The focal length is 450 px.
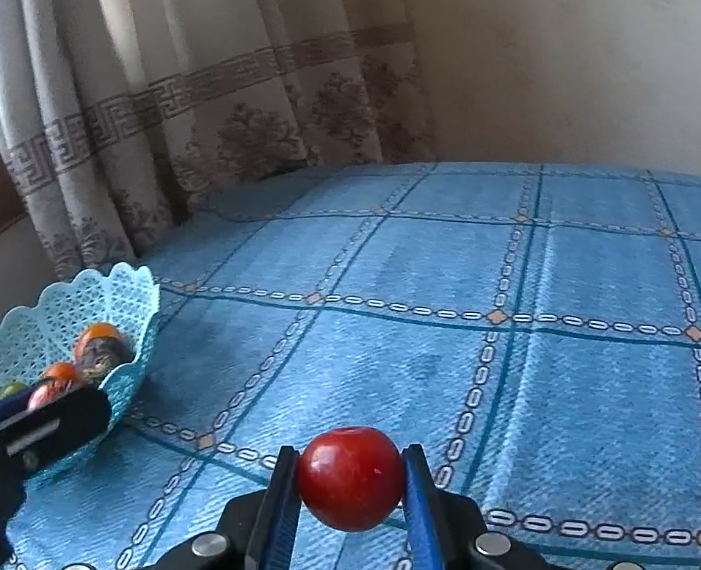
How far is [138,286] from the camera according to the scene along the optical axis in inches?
12.59

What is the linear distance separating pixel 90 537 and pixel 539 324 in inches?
11.11

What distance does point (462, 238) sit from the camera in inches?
13.71

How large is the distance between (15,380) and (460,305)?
0.360 metres

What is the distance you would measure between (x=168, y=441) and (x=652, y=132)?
1.122m

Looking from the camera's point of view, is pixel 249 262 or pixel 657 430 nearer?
pixel 657 430

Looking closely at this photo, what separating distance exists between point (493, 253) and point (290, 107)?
1.453ft

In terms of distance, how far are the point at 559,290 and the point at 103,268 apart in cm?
39.3

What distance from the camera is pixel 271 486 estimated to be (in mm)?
97

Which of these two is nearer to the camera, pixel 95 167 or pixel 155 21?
pixel 95 167

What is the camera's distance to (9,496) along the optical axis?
81 millimetres

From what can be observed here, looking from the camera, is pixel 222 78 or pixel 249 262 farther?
pixel 222 78

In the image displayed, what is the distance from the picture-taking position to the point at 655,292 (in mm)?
247

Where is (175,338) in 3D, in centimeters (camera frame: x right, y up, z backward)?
(-13.2, -3.8, -32.2)

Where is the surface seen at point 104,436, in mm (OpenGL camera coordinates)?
(-155, -90, -242)

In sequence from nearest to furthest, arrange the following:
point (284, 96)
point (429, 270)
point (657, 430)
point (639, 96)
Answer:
point (657, 430)
point (429, 270)
point (284, 96)
point (639, 96)

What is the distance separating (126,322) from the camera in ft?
1.067

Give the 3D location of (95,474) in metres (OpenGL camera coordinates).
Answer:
(-0.155, -0.109, -0.224)

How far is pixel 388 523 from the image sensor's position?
0.565 feet

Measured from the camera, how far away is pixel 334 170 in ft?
1.901

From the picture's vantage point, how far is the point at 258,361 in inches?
11.07

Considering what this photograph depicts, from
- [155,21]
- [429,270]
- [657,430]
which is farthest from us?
[155,21]

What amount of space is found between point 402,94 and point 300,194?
2.234 feet
